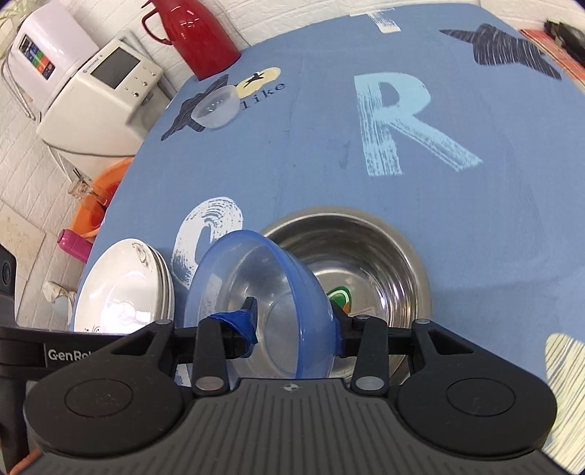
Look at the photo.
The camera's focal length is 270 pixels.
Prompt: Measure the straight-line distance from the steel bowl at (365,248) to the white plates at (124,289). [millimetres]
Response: Approx. 303 mm.

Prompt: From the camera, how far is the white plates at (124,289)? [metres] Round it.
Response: Approx. 0.30 m.

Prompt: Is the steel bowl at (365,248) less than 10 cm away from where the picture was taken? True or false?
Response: False.

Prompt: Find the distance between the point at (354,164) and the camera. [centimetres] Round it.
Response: Approx. 27 cm.

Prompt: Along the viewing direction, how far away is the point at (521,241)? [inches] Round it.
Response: Approx. 6 in.

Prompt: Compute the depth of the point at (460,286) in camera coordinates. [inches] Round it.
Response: Approx. 7 in.

